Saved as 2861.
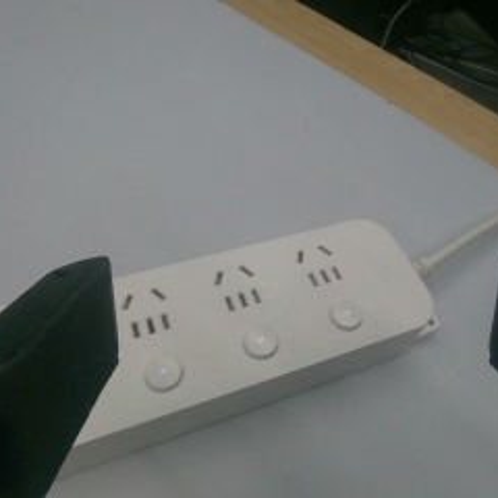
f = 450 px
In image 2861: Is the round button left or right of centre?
left

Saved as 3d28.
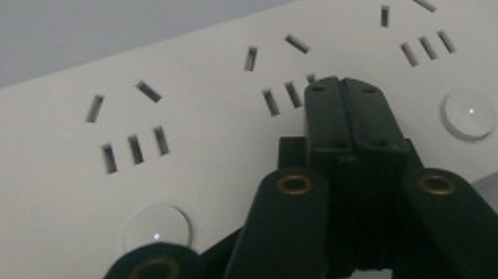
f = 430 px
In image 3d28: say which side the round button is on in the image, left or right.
right

